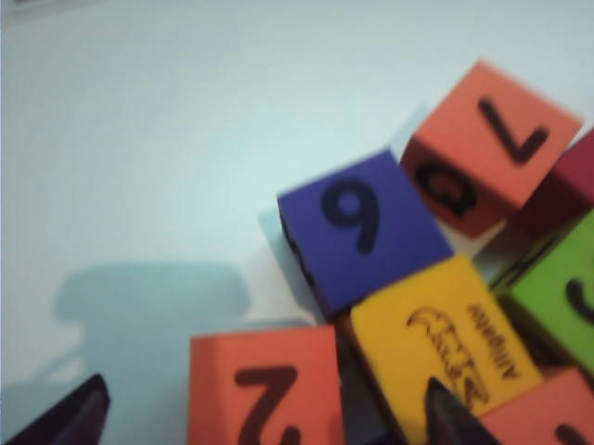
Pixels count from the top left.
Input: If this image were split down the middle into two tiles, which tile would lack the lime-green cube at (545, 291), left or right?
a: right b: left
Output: b: left
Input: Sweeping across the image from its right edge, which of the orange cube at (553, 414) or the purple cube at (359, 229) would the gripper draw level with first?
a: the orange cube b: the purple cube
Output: a: the orange cube
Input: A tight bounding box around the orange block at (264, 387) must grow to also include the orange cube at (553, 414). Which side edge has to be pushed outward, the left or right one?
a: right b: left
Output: a: right
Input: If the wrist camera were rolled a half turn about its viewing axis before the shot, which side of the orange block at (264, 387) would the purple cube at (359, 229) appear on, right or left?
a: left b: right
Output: a: left
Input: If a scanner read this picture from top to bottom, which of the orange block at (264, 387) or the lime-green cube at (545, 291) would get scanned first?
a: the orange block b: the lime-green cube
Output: b: the lime-green cube
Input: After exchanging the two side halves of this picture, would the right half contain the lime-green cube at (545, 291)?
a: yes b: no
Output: b: no
